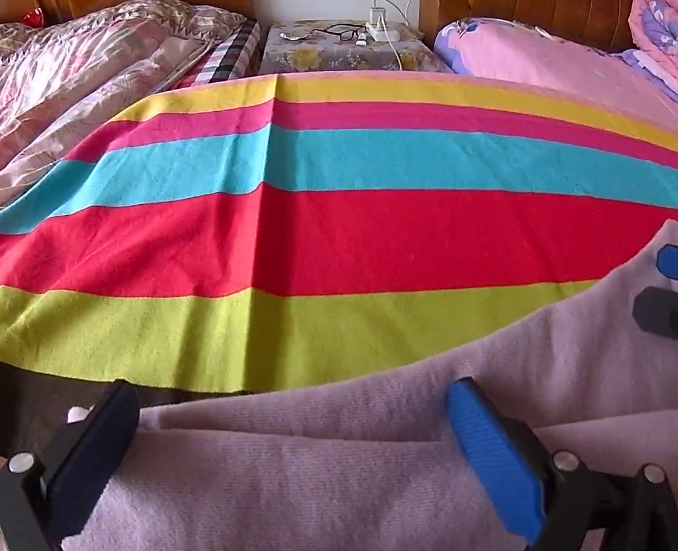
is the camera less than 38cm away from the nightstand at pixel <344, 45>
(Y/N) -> N
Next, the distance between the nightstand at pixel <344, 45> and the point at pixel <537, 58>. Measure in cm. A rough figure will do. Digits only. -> 54
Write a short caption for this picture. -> A robotic gripper handles a soft cloth in a colourful bedroom.
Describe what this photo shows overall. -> A gripper with blue-padded fingers is at a mauve cloth in a bedroom. A brightly striped cloth is spread out beyond it. Behind that are patterned bedding on both sides and a small table draped with a floral cover.
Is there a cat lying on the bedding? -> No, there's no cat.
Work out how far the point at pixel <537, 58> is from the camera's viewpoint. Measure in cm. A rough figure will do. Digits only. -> 73
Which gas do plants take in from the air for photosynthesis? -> Carbon dioxide
